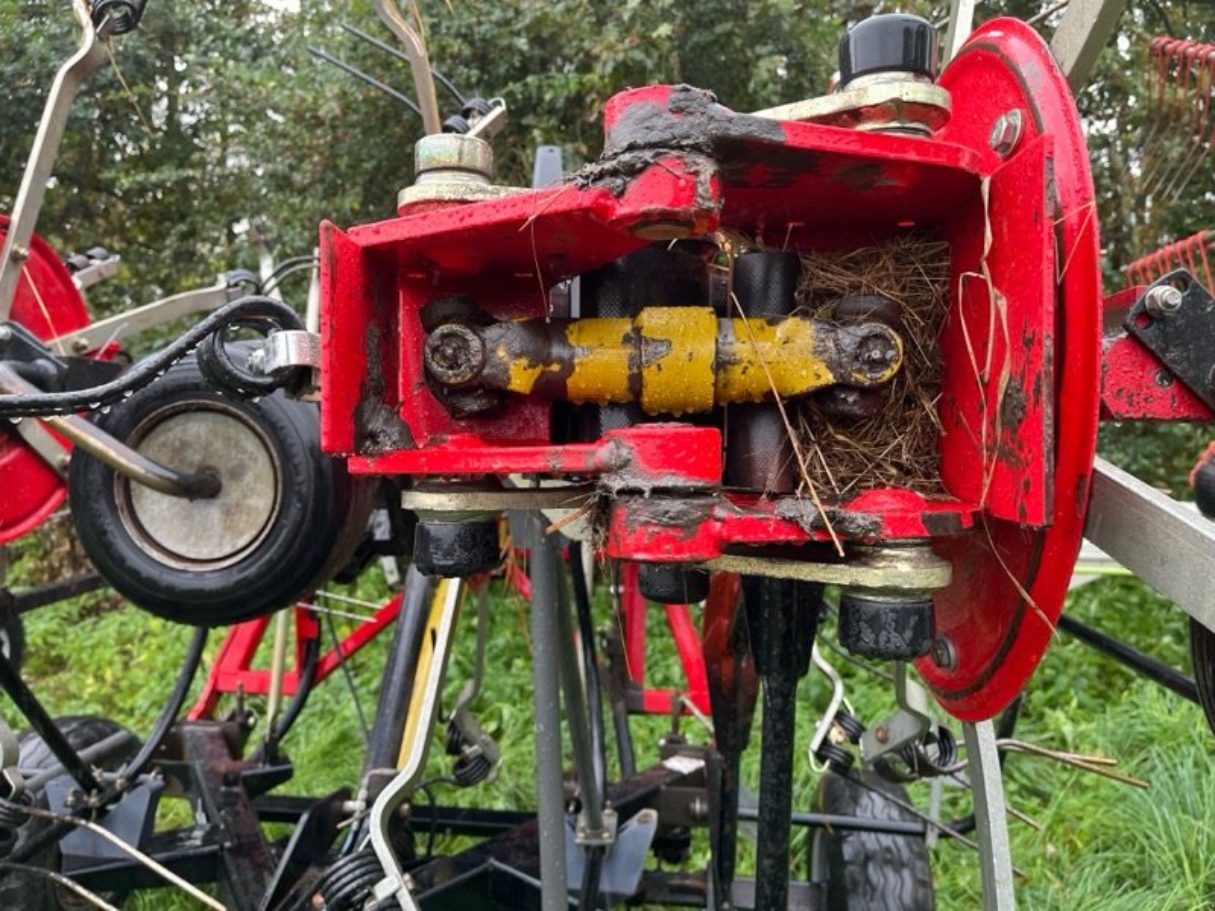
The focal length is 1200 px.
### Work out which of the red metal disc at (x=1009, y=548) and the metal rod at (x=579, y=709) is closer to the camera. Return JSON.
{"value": "red metal disc"}

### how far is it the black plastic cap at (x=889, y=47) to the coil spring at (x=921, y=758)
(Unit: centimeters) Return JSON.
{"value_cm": 62.2}

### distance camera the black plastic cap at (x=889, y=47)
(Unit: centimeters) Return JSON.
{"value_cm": 62.3}

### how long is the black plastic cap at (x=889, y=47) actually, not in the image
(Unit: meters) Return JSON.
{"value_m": 0.050}

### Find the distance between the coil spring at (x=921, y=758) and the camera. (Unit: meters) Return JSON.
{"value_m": 1.014}

